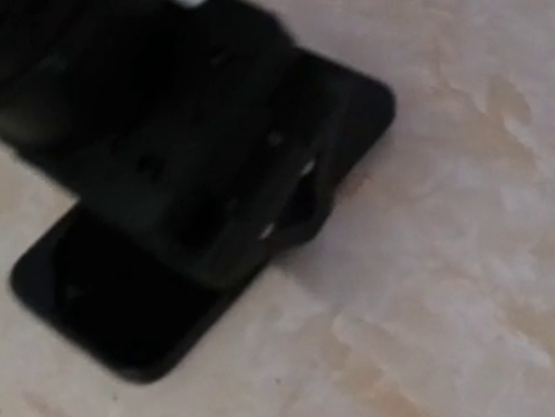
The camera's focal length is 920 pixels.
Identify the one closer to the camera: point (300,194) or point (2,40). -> Between point (300,194) and point (2,40), the one that comes first in depth is point (2,40).
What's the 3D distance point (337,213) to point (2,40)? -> The 3D distance between point (337,213) and point (2,40) comes to 0.158 meters.
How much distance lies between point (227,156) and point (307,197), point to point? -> The segment joining point (227,156) and point (307,197) has a length of 0.063 meters.
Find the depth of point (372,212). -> The distance from the camera to point (372,212) comes out to 0.322 meters.
